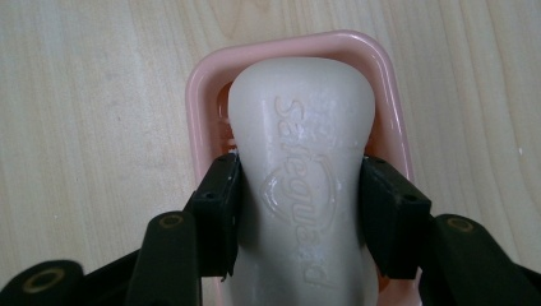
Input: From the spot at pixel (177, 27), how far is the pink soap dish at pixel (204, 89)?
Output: 2 inches
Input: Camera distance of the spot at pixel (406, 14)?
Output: 6 inches
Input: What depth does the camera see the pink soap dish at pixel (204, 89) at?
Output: 4 inches
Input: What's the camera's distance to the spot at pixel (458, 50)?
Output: 6 inches
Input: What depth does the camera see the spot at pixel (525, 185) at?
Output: 6 inches
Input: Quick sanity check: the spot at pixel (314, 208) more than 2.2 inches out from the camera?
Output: Yes
